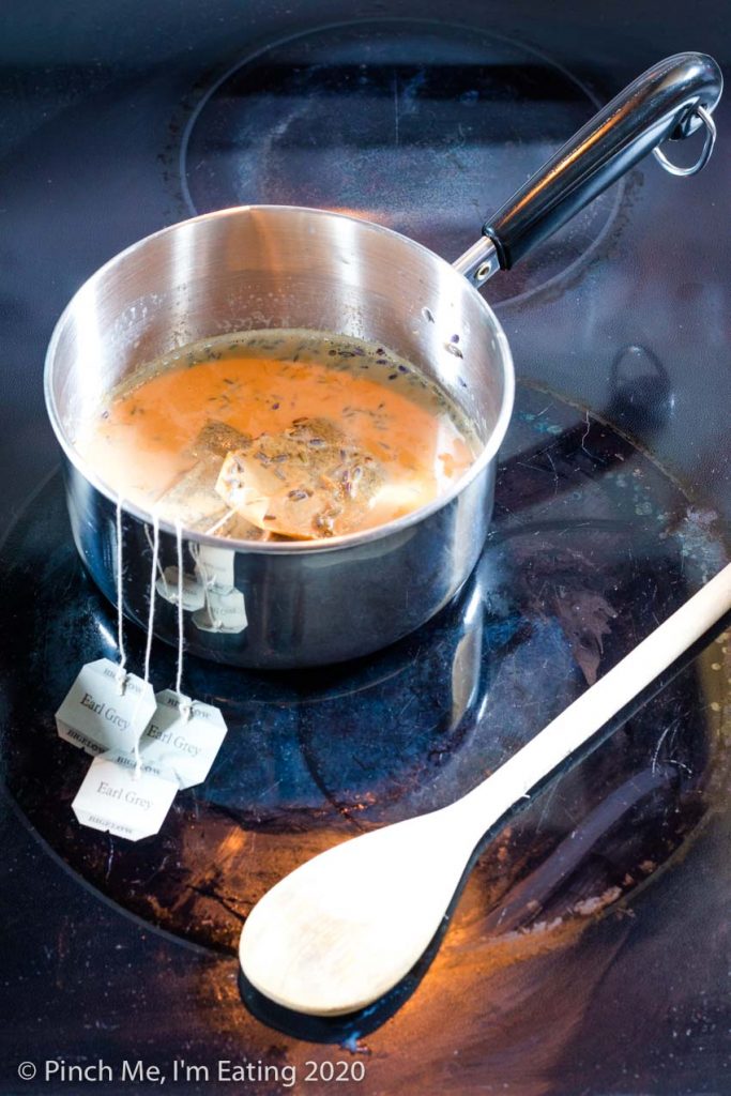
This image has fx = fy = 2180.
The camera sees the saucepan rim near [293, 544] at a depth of 67.2 cm.
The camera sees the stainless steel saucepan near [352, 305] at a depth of 83.2 cm.
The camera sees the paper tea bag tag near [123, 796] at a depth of 70.7 cm.
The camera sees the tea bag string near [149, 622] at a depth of 72.2 cm.
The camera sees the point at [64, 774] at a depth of 71.3 cm.
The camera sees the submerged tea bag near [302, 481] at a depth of 77.4 cm.
